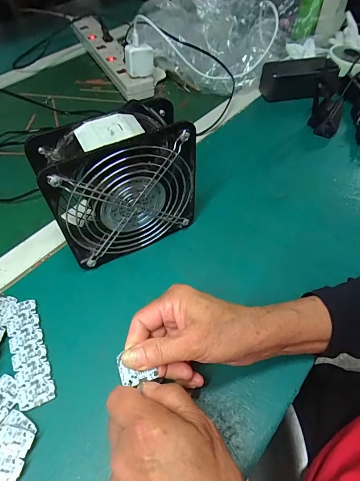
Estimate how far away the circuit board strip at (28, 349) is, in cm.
29.8
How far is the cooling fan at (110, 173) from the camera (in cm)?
32.8
